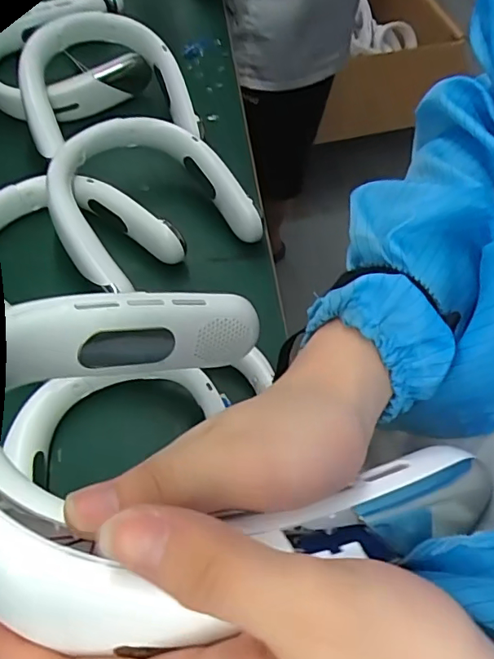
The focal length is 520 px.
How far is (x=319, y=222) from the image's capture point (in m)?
1.614

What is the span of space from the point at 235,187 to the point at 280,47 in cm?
42.7

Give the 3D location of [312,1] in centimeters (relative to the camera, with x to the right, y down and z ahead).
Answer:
(11.1, -55.7, 88.3)

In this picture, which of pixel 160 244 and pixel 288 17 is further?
pixel 288 17

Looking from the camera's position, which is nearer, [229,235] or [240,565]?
[240,565]

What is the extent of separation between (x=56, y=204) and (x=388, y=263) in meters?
0.425

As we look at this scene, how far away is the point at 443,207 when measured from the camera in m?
0.228

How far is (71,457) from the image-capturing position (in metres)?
0.495

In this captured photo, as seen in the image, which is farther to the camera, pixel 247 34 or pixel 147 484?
pixel 247 34

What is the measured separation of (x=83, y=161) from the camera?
58.2 centimetres

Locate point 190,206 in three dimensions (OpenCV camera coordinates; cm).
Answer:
(-6.9, -15.0, 63.5)

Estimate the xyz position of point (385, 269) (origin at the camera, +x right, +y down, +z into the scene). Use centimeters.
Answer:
(6.1, -2.6, 22.8)

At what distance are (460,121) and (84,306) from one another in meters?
0.221

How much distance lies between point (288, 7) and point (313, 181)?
0.677 m

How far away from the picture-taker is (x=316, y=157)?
1530 mm

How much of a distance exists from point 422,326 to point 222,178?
44.4 cm

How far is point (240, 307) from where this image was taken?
1.141 ft

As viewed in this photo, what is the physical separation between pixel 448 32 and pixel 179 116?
64.32 inches

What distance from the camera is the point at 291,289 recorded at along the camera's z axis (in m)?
1.631

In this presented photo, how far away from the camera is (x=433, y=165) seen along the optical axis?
26.1 centimetres

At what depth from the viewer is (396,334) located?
0.652ft

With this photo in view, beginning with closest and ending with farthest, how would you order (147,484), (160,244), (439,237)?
(147,484) < (439,237) < (160,244)

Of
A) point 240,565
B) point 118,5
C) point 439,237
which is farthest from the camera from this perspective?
point 118,5
